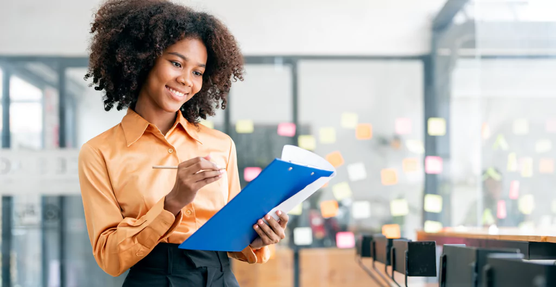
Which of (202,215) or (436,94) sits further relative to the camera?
(436,94)

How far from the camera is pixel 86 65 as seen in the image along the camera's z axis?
427 centimetres

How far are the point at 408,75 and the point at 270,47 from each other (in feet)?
4.13

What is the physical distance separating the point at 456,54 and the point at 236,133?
2038mm

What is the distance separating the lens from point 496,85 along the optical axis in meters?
3.92

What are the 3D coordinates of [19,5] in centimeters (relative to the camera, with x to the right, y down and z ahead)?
(-228, -122, 426)

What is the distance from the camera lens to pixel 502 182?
3799 millimetres

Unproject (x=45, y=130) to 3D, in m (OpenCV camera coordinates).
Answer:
(-2.02, -0.11, 4.20)

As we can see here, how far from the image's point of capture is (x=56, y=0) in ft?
14.0

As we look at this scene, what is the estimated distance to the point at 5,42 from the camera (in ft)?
13.9

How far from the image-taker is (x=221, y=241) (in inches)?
49.2

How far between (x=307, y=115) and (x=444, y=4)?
1541 mm

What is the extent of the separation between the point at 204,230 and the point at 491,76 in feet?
11.4

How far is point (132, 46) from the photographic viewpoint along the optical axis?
1.51 metres

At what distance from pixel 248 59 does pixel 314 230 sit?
160cm

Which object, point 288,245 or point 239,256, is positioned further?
point 288,245

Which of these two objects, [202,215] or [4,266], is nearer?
[202,215]

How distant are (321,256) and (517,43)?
2.37 metres

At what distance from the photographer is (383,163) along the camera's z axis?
168 inches

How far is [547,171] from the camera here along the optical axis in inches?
141

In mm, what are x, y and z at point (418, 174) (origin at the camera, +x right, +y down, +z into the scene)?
(1240, 278, 4270)
